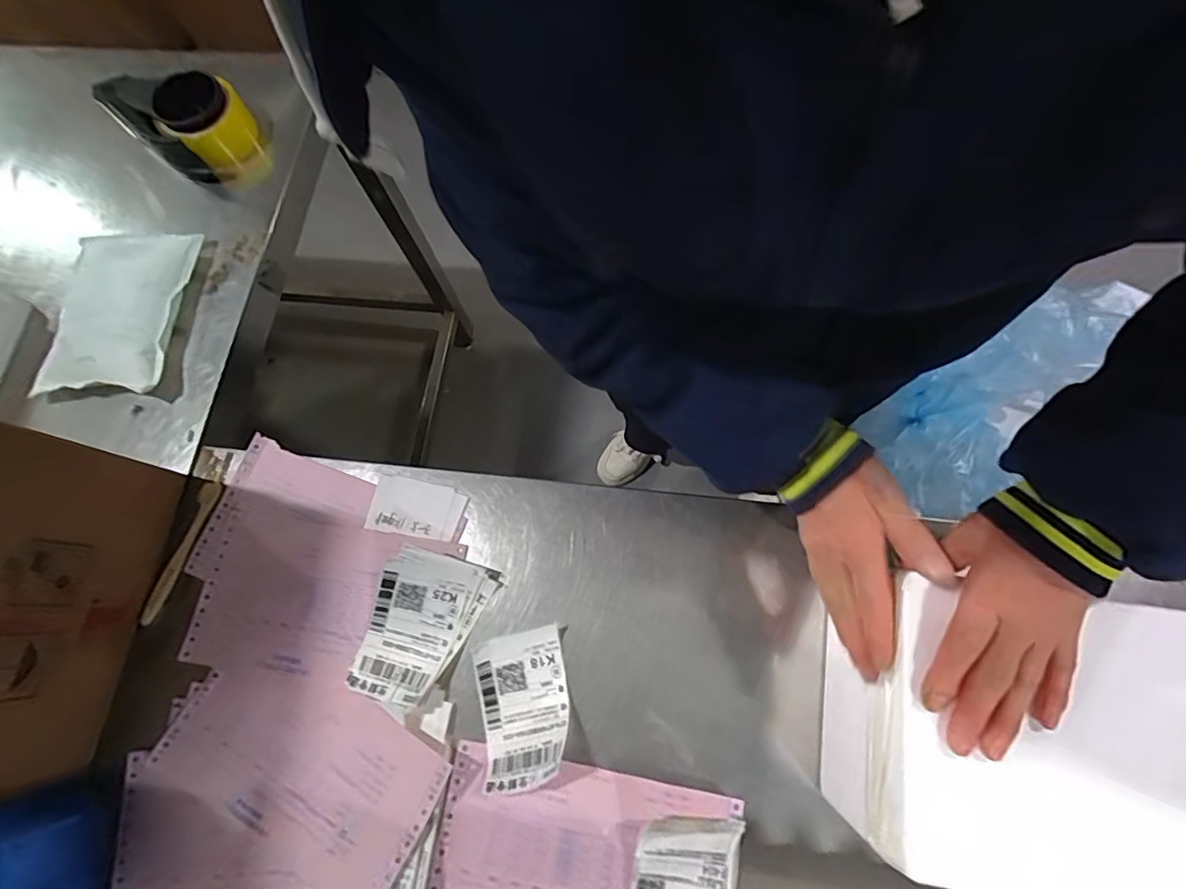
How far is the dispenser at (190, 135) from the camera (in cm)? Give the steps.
Edges: (118, 76), (247, 178)
Physical size ~ 20.0 cm
Size in the image = sqrt((247 - 118)**2 + (178 - 76)**2) = 164 px
Focal length ~ 540 px
Distance from the camera = focal length * physical size / size in the image = 540 * 20.0 / 164 = 65.9 cm
